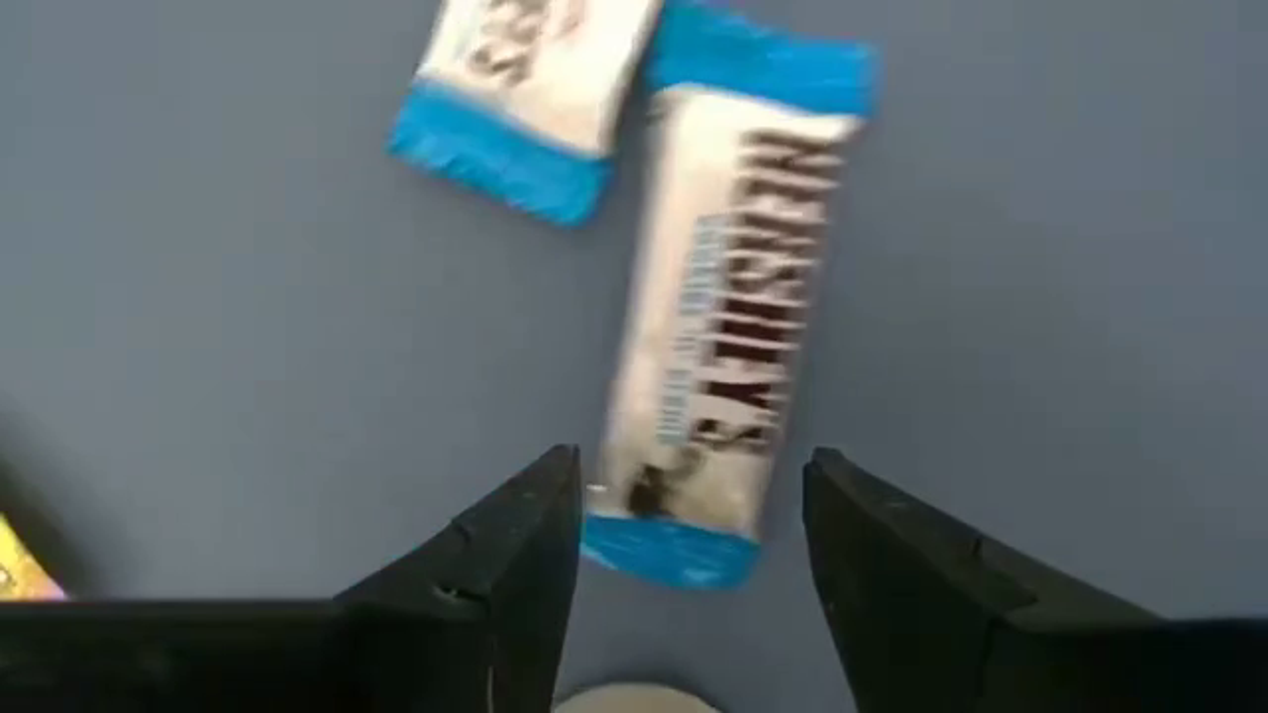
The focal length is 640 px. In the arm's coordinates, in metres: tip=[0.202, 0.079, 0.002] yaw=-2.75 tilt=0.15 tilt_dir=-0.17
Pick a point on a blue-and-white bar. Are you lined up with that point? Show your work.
Blue-and-white bar: pixel (732, 357)
Going straight down, the gripper lands at: (699, 469)
Gap right in the picture ≈ 0.005 m
Gap up in the picture ≈ 0.020 m
Picture right, in the arm's axes = (cos(yaw), sin(yaw)) = (cos(-2.75), sin(-2.75)) = (-0.924, -0.382)
Picture up, in the arm's axes = (-sin(yaw), cos(yaw)) = (0.382, -0.924)
Move = gap right · picture right + gap up · picture up = 0.005 · (-0.924, -0.382) + 0.020 · (0.382, -0.924) = (0.003, -0.020) m
Goal = tip + move = (0.202, 0.079) + (0.003, -0.020) = (0.205, 0.059) m
Distance to move = √(0.003² + (-0.020)²) = 0.02022 m
Lined up (within 0.02 m)? 0.02022 ≥ 0.02, so no
